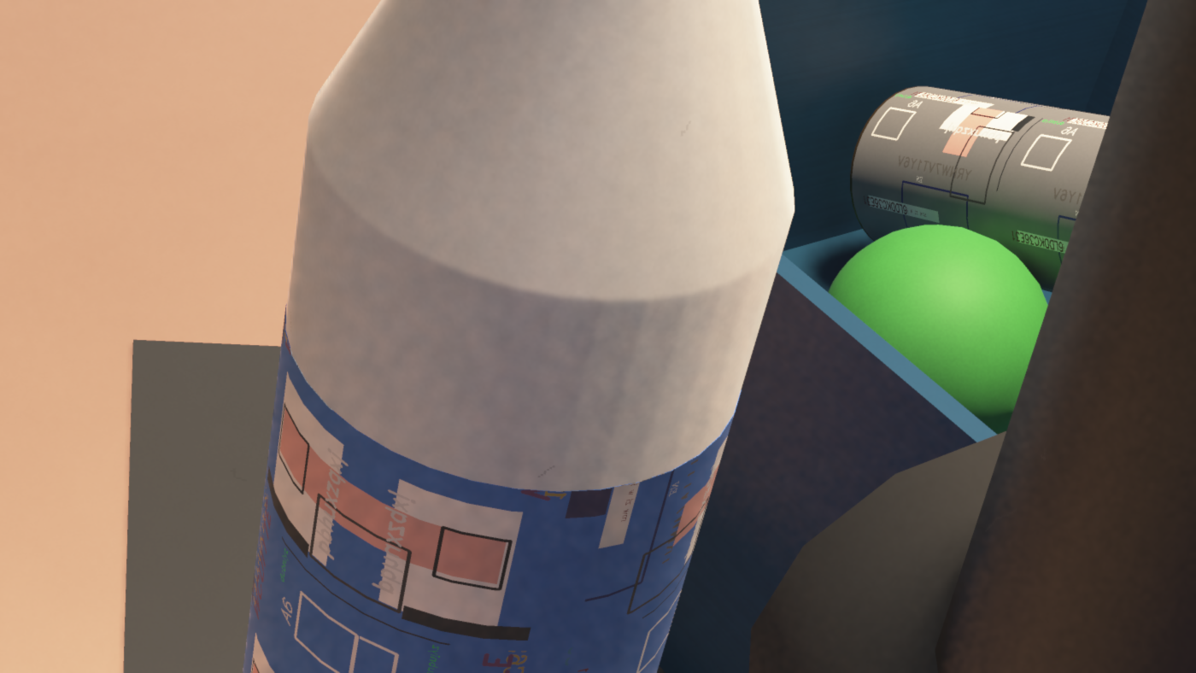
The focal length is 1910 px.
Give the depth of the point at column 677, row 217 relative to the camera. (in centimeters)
Around 27 cm
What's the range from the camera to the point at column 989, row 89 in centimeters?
Around 65 cm
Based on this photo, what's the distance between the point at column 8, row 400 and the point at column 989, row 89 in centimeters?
Around 34 cm
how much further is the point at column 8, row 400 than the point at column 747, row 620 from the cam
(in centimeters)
Around 7 cm
